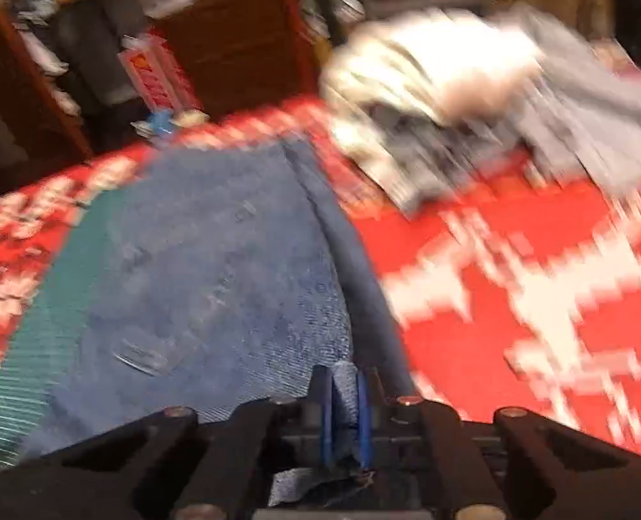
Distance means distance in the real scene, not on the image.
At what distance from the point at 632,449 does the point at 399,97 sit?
0.273 meters

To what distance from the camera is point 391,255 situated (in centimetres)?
31.4

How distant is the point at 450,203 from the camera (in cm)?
32.6

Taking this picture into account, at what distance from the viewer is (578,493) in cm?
5.5

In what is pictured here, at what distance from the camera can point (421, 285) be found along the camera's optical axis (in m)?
0.288

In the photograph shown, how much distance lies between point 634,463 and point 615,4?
1.486 metres

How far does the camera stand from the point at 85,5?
1.816m

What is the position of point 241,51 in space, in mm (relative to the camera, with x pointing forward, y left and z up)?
(1495, 273, 707)

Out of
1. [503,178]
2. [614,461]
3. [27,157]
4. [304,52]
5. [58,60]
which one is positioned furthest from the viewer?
[27,157]

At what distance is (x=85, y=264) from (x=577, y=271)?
1.424 ft

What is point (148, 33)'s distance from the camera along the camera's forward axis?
1.661 m

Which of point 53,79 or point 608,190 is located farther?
point 53,79

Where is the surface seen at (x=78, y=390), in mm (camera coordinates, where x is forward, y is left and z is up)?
(307, 177, -95)

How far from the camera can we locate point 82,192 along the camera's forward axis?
579mm

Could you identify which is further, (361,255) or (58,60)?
(58,60)

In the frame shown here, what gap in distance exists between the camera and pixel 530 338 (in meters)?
0.235

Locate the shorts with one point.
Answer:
(211, 278)

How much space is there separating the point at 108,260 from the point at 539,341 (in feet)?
1.206
